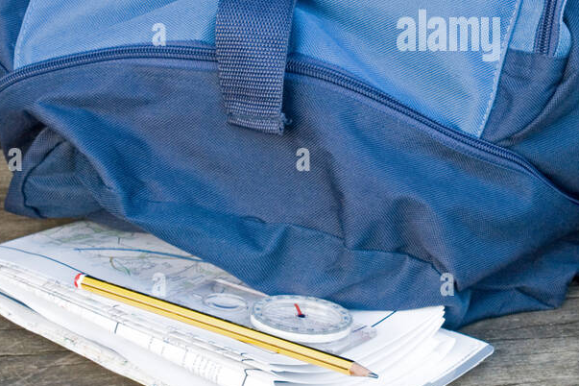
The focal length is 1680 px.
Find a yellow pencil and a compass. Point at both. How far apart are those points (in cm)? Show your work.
Yellow pencil: at (223, 325), depth ≈ 87.6 cm
Compass: at (301, 318), depth ≈ 89.2 cm
Gap across the image ≈ 4.0 cm
Depth gap = 89.2 - 87.6 = 1.6 cm
Straight-line distance = √(gap across the image² + depth gap²) = √(4.0² + 1.6²) = 4.3 cm
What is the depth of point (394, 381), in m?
0.87
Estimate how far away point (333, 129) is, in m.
0.91
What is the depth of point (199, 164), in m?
0.94
